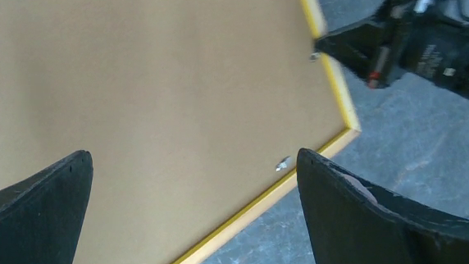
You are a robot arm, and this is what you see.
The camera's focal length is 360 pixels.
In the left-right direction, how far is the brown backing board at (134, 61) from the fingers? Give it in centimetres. 5.5 cm left
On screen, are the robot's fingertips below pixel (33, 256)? no
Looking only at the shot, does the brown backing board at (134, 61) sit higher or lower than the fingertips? higher
